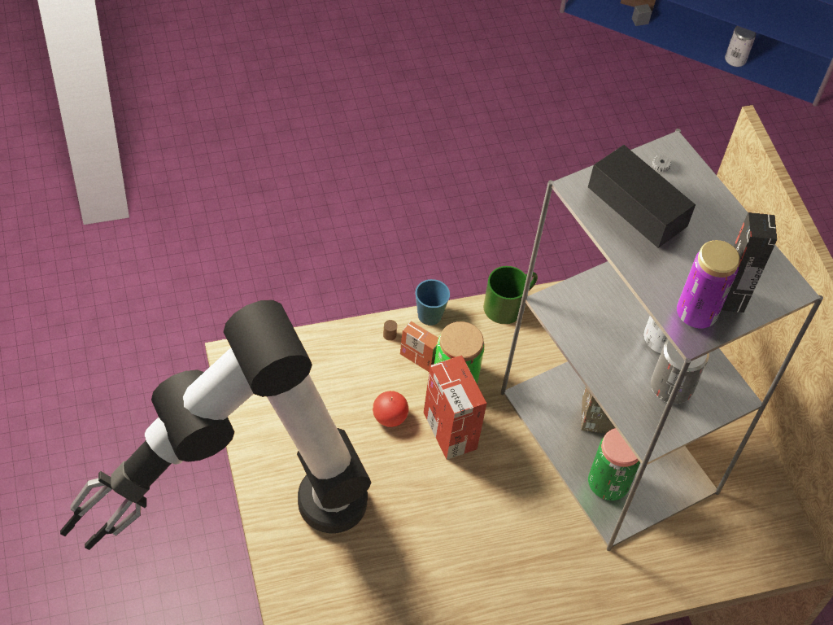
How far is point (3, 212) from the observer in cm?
382.5

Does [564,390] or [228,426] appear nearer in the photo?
[228,426]

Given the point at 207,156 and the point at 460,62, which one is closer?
the point at 207,156

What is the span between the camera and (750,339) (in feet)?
8.881

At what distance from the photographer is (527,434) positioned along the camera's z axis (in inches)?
104.91

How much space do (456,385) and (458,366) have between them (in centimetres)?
4.0

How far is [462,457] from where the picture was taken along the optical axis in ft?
8.617

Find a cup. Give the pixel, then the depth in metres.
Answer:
(431, 301), 2.802 metres

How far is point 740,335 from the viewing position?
2054mm

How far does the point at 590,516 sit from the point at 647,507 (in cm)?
11.1

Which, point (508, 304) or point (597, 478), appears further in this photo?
point (508, 304)

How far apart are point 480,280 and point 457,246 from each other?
128 mm

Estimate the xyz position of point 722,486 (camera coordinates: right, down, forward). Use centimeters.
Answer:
(56.3, 31.9, 259.1)

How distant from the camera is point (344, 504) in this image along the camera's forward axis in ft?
8.066

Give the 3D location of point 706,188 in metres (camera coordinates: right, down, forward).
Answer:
(0.454, -0.194, 2.208)

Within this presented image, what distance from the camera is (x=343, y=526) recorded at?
2504mm

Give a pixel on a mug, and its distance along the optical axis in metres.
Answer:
(505, 294), 2.841 metres

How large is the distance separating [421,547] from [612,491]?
361 millimetres

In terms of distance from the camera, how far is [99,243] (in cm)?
378.9
